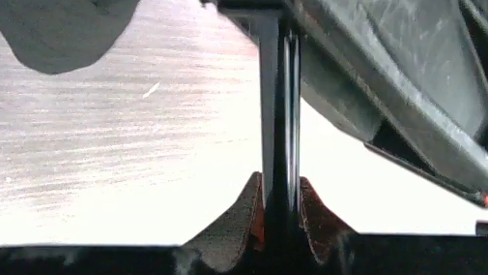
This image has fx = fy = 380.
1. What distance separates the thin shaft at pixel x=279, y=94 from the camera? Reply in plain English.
The camera is separated from the thin shaft at pixel x=279, y=94 by 92 mm.
